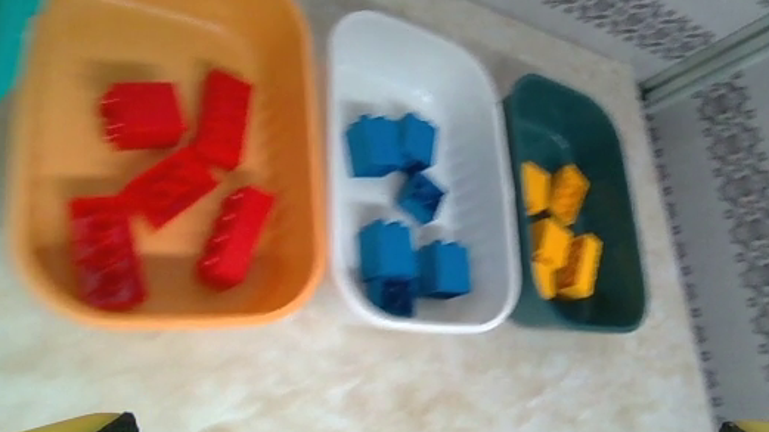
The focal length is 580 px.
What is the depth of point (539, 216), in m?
0.568
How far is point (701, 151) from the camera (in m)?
0.808
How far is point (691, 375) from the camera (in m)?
0.685
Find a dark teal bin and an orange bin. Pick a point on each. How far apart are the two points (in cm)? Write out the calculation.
Dark teal bin: pixel (580, 120), depth ~ 61.4 cm
Orange bin: pixel (183, 9), depth ~ 40.7 cm
Difference in the image plane ~ 33.8 cm
Depth difference = 61.4 - 40.7 = 20.7 cm
Total distance = sqrt(difference in the image plane**2 + depth difference**2) = sqrt(33.8**2 + 20.7**2) = 39.6 cm
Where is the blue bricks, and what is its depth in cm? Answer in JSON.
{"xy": [388, 251], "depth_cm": 42.9}
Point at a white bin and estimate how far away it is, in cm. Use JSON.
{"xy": [405, 53], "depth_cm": 49.0}
